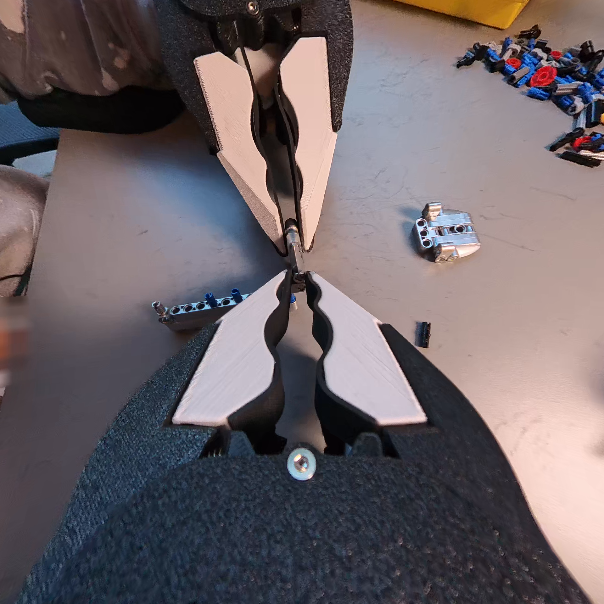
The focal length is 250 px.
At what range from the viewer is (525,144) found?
20.0 cm

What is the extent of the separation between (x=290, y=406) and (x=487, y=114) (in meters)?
0.28

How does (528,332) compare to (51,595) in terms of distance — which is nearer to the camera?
(51,595)

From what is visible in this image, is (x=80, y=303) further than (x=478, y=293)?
Yes

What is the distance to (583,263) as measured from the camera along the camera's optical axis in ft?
0.54

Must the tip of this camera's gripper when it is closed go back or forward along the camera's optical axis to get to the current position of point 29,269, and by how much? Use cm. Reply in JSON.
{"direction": "forward", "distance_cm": 4.9}

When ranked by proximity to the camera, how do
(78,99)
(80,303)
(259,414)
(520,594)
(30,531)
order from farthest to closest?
(78,99), (80,303), (30,531), (259,414), (520,594)

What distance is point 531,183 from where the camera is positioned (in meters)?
0.19

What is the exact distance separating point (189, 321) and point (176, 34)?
14.7cm

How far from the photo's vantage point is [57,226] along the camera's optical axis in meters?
0.21

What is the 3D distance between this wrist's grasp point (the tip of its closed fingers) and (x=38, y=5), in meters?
0.28

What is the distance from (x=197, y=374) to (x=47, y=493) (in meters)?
0.16

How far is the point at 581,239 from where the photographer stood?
0.17 meters

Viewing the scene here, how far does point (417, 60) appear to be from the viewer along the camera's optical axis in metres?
0.24

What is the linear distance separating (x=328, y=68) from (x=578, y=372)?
21.4 centimetres

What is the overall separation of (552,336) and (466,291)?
0.174ft

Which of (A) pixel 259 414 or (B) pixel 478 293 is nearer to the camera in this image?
(A) pixel 259 414

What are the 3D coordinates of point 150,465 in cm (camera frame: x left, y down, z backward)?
(3.3, 3.5, -5.5)

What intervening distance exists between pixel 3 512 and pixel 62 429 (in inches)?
1.88

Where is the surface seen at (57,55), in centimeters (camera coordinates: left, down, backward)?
(20.2, -20.4, -21.0)

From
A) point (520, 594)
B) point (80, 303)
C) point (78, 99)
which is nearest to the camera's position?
point (520, 594)

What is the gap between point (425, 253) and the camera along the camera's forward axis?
0.18 meters

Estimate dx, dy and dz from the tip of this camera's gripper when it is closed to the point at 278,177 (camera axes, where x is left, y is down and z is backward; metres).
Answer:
(0.019, -0.089, -0.057)

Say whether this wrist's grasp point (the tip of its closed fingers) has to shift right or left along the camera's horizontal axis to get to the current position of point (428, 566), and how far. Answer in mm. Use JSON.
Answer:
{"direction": "right", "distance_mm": 20}

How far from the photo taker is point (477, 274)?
0.17 metres

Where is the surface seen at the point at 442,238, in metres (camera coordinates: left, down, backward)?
(-0.094, -0.043, -0.170)

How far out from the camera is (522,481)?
13.0cm
